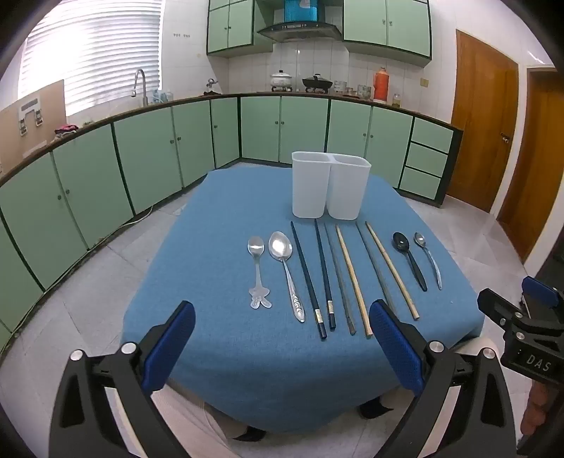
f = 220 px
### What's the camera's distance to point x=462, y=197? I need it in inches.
73.3 in

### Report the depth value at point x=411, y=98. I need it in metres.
1.569 m

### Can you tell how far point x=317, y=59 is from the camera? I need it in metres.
1.705 m

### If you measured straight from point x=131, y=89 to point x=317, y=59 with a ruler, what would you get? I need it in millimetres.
1870 mm

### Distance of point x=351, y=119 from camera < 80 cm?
no

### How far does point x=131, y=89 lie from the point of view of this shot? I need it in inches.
45.1 in

